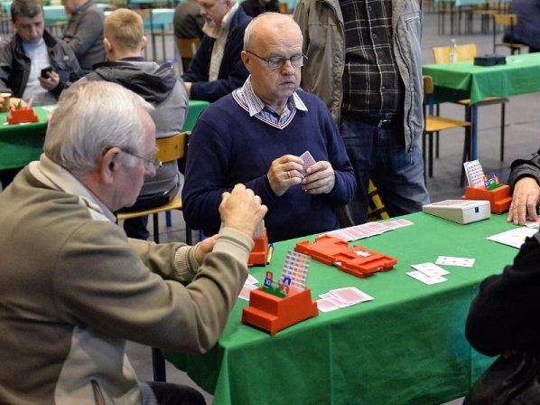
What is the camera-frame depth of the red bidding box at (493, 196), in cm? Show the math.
Opposite edges: (462, 198), (510, 195)
Real size parallel to the image plane ≈ 15.2 cm
Apparent size = √((510 − 462)² + (198 − 195)²) = 48 px
Focal length ≈ 780 px
Depth = focal length × real size ÷ apparent size = 780 × 15.2 ÷ 48 = 247.0 cm
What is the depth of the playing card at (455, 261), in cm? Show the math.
Opposite edges: (436, 260), (474, 263)
Real size parallel to the image plane ≈ 10.1 cm
Apparent size = √((474 − 436)² + (263 − 260)²) = 38 px
Depth = focal length × real size ÷ apparent size = 780 × 10.1 ÷ 38 = 207.3 cm
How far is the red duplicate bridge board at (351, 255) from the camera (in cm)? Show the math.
Opposite edges: (300, 242), (387, 271)
Real size parallel to the image plane ≈ 23.9 cm
Apparent size = √((387 − 300)² + (271 − 242)²) = 92 px
Depth = focal length × real size ÷ apparent size = 780 × 23.9 ÷ 92 = 202.6 cm
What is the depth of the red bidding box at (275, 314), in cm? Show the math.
Opposite edges: (242, 312), (319, 311)
Real size parallel to the image plane ≈ 16.5 cm
Apparent size = √((319 − 242)² + (312 − 311)²) = 77 px
Depth = focal length × real size ÷ apparent size = 780 × 16.5 ÷ 77 = 167.1 cm
